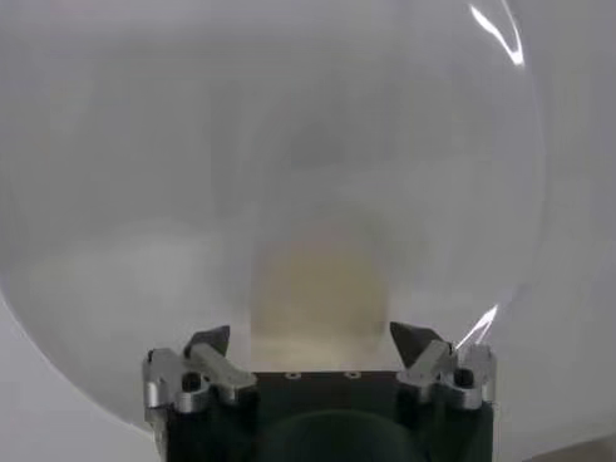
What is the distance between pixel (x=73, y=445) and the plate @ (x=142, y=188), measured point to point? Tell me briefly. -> The segment joining pixel (x=73, y=445) and the plate @ (x=142, y=188) has a length of 14.3 centimeters.
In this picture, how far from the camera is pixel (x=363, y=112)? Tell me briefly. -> Pixel (x=363, y=112) lies at roughly 24.5 centimeters from the camera.
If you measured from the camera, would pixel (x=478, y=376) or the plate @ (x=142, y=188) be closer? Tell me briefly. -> Measured from the camera, the closer of pixel (x=478, y=376) and the plate @ (x=142, y=188) is pixel (x=478, y=376).
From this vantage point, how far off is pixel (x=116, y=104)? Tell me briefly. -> From the lens, pixel (x=116, y=104) is about 20.5 centimeters away.
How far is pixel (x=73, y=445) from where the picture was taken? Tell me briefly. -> In camera coordinates, pixel (x=73, y=445) has a depth of 21.4 centimeters.
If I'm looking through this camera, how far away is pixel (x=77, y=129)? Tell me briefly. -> The camera sees pixel (x=77, y=129) at a depth of 19.9 centimeters.
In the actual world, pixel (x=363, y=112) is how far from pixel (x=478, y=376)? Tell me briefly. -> Going straight from pixel (x=363, y=112) to pixel (x=478, y=376) covers 15.5 centimeters.
